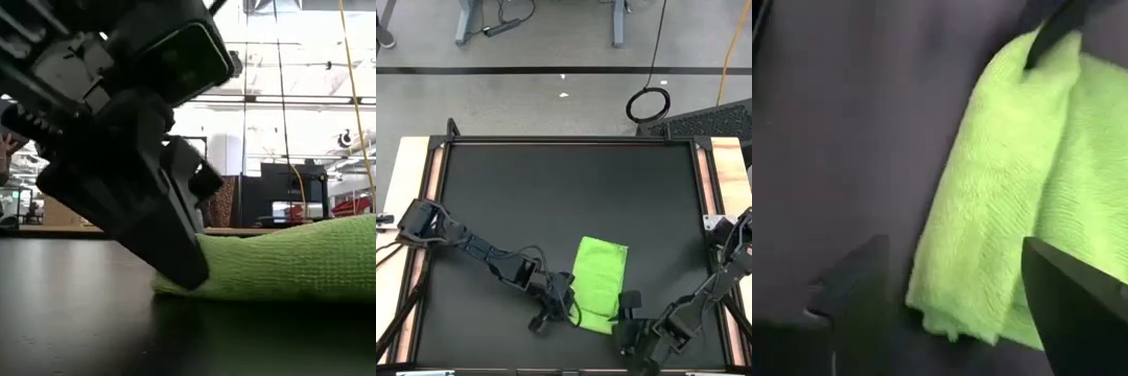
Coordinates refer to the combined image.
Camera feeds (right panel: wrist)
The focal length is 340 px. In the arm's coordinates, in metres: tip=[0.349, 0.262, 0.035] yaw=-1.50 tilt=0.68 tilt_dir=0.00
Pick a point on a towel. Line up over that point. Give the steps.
Towel: at (1010, 209)
Where the gripper would land: (949, 257)
Gap right in the image ≈ 0.026 m
Gap up in the image ≈ 0.019 m
Image right, in the arm's axes = (cos(yaw), sin(yaw)) = (cos(-1.50), sin(-1.50)) = (0.071, -0.997)
Image up, in the arm's axes = (-sin(yaw), cos(yaw)) = (0.997, 0.071)
Move = gap right × image right + gap up × image up = 0.026 × (0.071, -0.997) + 0.019 × (0.997, 0.071) = (0.021, -0.025) m
Goal = tip + move = (0.349, 0.262) + (0.021, -0.025) = (0.370, 0.237) m
Distance to move = √(0.021² + (-0.025)²) = 0.033 m
Lined up before the move (within 0.02 m)? 0.033 ≥ 0.02, so no
